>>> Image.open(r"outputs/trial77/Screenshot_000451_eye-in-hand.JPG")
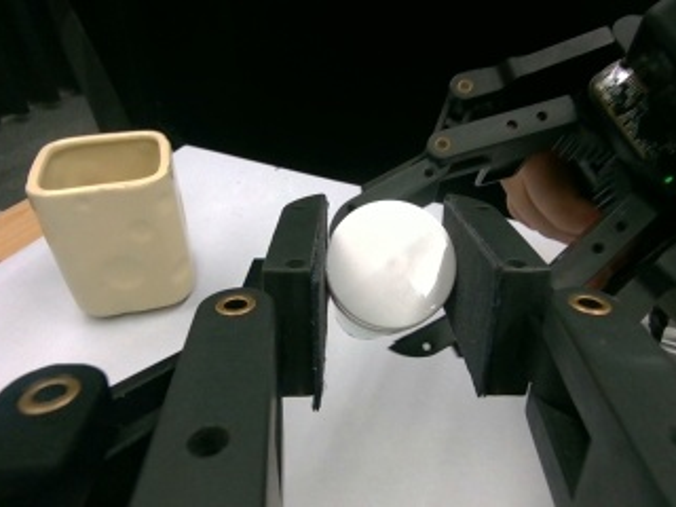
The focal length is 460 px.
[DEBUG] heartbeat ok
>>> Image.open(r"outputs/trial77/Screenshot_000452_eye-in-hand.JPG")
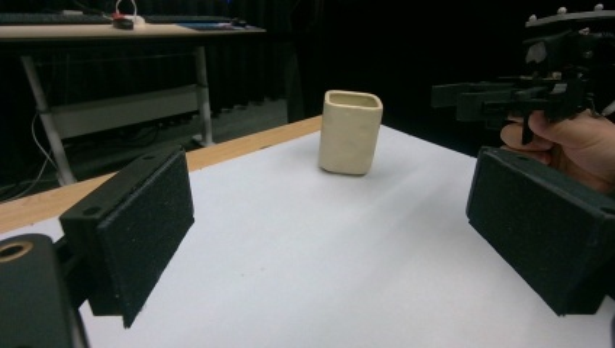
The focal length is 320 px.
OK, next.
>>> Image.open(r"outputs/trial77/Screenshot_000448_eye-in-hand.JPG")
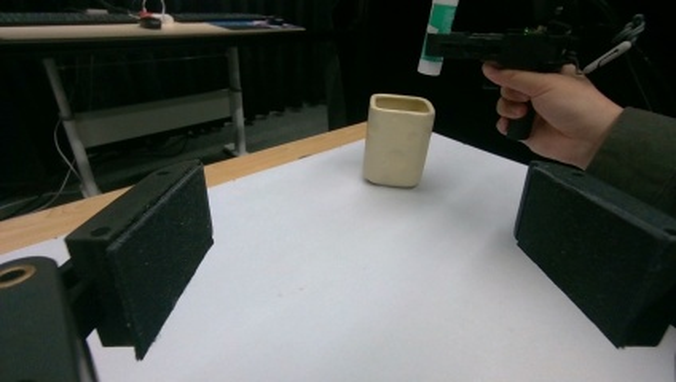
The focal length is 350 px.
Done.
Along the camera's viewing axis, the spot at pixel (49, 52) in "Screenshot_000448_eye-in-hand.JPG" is 81.8 centimetres out.
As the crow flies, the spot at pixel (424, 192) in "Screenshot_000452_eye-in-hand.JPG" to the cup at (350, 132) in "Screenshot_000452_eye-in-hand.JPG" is 13.7 centimetres.
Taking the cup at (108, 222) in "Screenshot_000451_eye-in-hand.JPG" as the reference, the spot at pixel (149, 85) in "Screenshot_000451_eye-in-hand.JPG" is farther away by 92.9 centimetres.
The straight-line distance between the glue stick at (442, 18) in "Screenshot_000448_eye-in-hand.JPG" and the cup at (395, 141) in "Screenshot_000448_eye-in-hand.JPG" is 14.5 centimetres.
